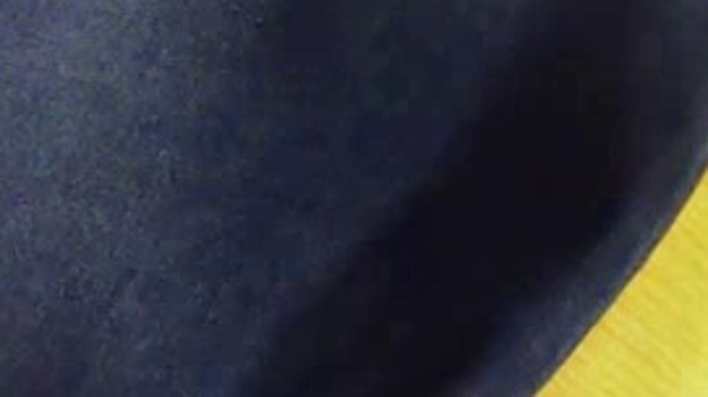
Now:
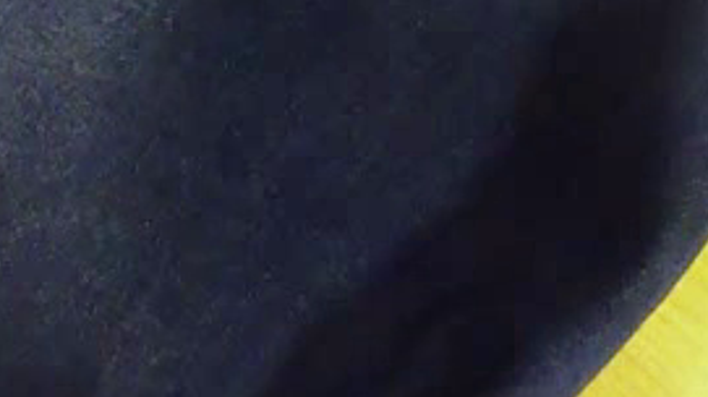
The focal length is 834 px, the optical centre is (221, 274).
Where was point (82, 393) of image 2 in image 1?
[75, 385]
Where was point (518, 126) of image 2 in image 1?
[488, 111]
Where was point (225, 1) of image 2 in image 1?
[198, 5]
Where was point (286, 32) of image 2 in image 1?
[256, 31]
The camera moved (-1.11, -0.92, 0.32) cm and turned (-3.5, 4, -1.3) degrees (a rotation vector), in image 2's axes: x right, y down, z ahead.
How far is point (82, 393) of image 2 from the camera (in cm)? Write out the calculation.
Same point in image 1: (75, 385)
Lens distortion: too large to triangulate
Depth by eye ≈ 12.5 cm
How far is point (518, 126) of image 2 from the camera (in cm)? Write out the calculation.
Same point in image 1: (488, 111)
Lens distortion: too large to triangulate
Depth by eye ≈ 11.4 cm
